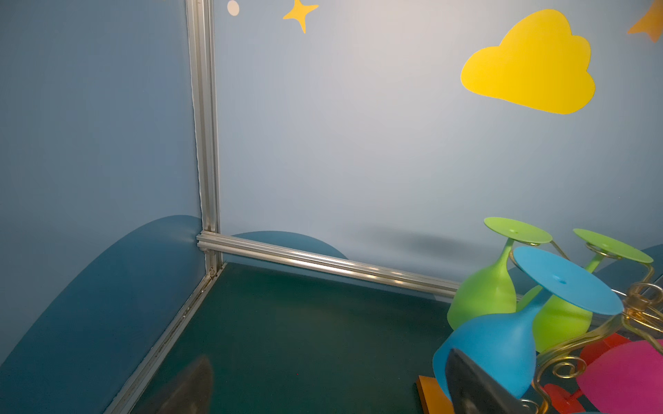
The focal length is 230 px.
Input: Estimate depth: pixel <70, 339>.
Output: 296mm
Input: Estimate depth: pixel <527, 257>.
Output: 211mm
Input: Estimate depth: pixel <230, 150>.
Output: 515mm
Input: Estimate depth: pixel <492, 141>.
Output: 481mm
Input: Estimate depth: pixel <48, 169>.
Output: 249mm
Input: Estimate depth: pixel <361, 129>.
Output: 481mm
